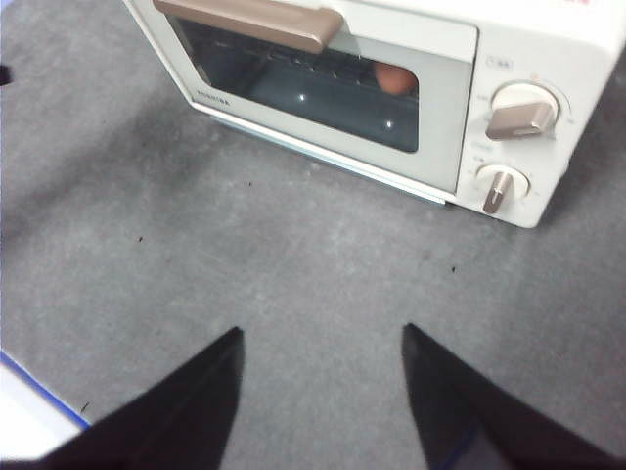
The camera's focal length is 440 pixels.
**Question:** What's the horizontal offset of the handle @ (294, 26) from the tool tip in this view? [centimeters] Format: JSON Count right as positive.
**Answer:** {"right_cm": -1.5}

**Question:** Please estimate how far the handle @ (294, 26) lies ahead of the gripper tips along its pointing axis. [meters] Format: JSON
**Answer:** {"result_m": 0.177}

